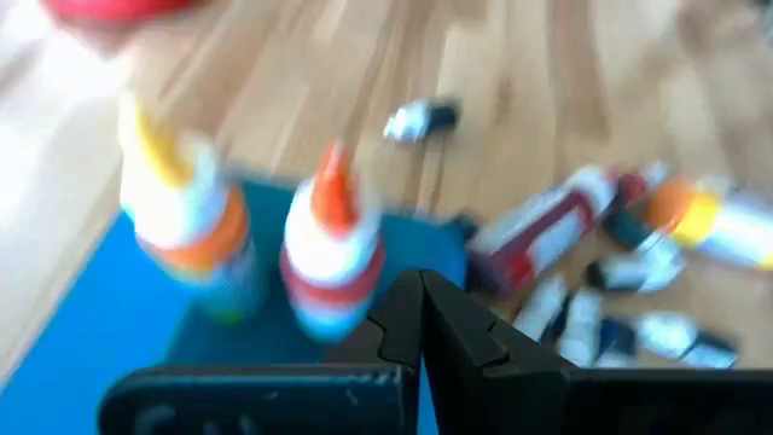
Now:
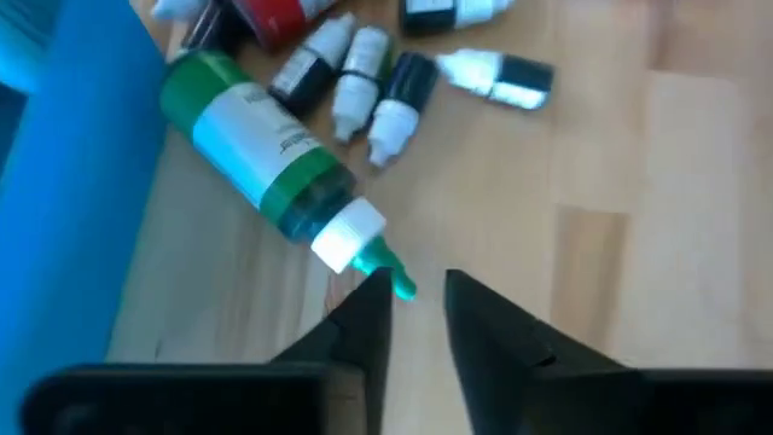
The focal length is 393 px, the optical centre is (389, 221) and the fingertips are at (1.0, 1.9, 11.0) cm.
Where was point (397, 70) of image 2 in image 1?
[606, 331]
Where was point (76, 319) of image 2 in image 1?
out of view
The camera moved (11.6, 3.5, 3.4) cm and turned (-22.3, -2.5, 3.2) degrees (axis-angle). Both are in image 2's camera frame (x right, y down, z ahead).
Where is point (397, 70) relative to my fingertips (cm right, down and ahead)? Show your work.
Same point in image 1: (606, 331)
Lens distortion: small
Corrected for the turn = (606, 331) rotated by (22.3, 2.5, -3.2) degrees = (625, 163)
Shift in x = 625 - 397 = 228 px
Pixels from centre = 625 - 389 = 236 px
Depth = (focal length * move right - pixels from centre * move ahead) / shift = (393 * 11.6 - 236 * 3.4) / 228 = (4558.8 - 802.4) / 228 = 3756.4 / 228 = 16.5 cm
Right of the camera = (x - centre x) * depth / focal length = (397 - 389) * 16.5 / 393 = 0.3 cm
Down from the camera = (y - centre y) * depth / focal length = (70 - 221) * 16.5 / 393 = -6.3 cm
From the fingertips = (right, down, depth) - fingertips = (0.3, -6.3, 16.5) - (1.0, 1.9, 11.0) = (-0.7, -8.2, 5.5) cm
Would closing now pinch that exact spot? no
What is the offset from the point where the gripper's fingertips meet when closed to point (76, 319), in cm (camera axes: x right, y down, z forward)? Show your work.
Same point in image 1: out of view, so can't triangulate
Depth by eye: about 13.6 cm
Right of the camera: about -11.0 cm
Down from the camera: about 3.5 cm
From the fingertips = (right, down, depth) - fingertips = (-11.0, 3.5, 13.6) - (1.0, 1.9, 11.0) = (-12.0, 1.6, 2.6) cm
Would closing now pinch that exact spot? no
